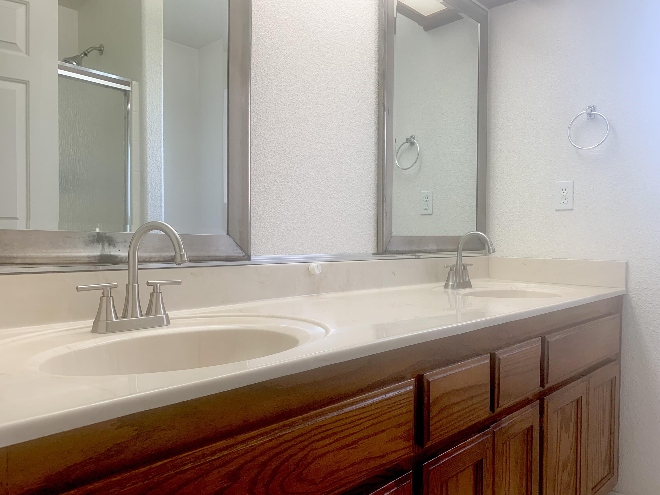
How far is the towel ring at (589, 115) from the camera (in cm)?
191.7
